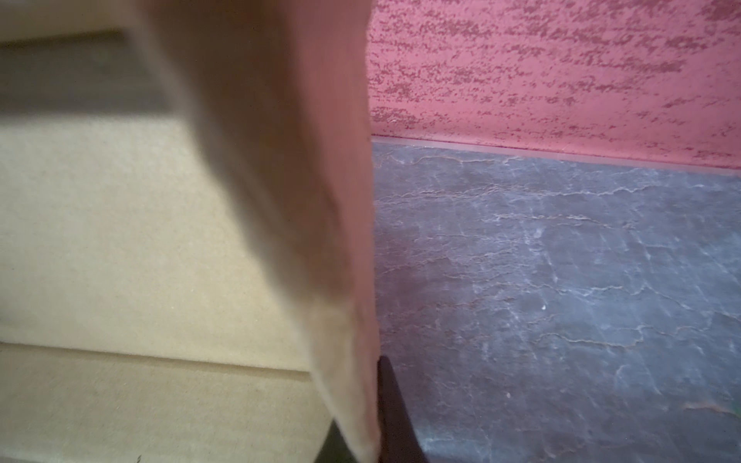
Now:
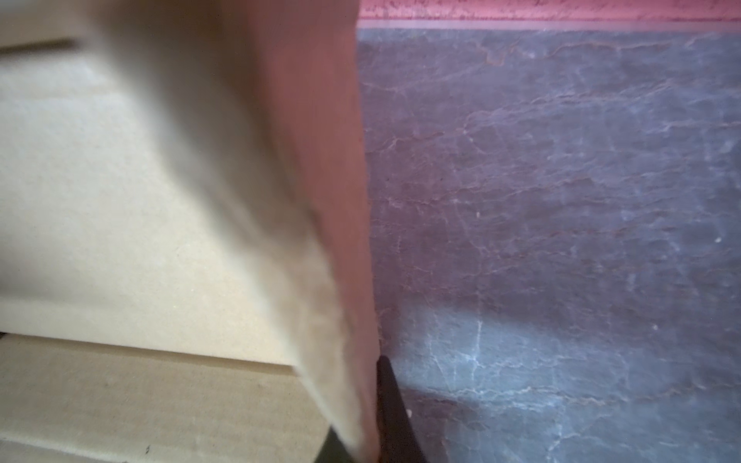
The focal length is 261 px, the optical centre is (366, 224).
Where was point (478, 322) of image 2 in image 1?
hidden
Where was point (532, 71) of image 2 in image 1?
[402, 173]
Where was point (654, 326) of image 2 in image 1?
[508, 395]
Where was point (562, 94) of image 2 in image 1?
[424, 191]
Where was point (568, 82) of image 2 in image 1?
[428, 183]
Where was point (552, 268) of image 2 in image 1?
[420, 342]
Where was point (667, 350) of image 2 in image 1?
[520, 418]
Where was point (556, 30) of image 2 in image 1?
[420, 146]
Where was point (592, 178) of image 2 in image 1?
[449, 258]
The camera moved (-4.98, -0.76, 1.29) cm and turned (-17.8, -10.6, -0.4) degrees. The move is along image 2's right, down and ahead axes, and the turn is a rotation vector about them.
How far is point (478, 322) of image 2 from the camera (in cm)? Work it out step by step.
Same point in image 1: hidden, so can't triangulate
Depth by eye ≈ 16.5 cm
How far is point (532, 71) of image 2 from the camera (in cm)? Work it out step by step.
Same point in image 1: (402, 173)
Lens distortion: small, but non-square pixels can throw off triangulation
Depth by eye ≈ 20.1 cm
